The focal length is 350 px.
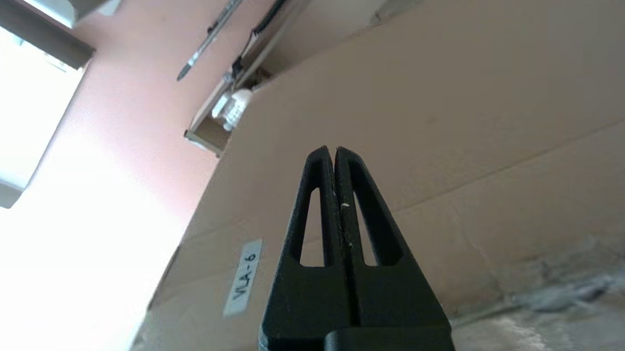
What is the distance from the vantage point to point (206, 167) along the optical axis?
169.9 cm

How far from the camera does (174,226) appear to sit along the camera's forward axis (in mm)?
1883

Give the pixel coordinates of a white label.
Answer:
[243,278]

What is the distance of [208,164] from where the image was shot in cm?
169.1

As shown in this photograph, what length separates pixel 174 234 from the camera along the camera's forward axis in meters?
1.910
